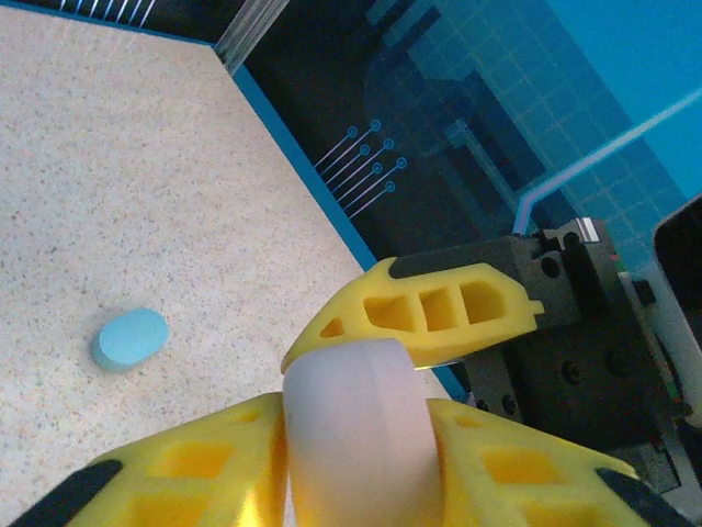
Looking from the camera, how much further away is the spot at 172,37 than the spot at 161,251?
0.215 m behind.
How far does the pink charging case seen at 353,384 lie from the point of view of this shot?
It's roughly 0.072 m from the lens.
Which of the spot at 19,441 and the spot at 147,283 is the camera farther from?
The spot at 147,283 is the more distant one.
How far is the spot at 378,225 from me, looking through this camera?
0.727 m or so.
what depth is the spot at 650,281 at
It's about 0.120 m away.
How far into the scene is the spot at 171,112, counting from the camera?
0.552 m or so.
